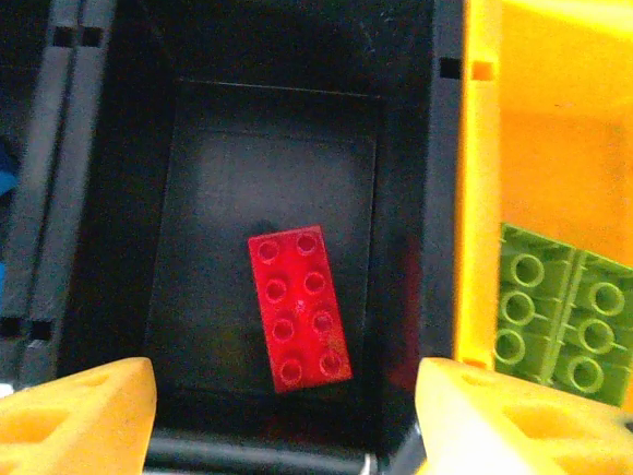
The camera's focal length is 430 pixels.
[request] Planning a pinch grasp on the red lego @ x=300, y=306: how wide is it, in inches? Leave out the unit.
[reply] 1.3
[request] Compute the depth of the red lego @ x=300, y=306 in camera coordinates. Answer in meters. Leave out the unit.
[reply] 0.175
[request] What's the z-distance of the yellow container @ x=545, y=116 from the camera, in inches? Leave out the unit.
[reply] 8.1
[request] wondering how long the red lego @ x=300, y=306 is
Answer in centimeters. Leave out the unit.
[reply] 6.4
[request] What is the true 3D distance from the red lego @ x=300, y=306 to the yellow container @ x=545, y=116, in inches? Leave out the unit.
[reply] 5.9
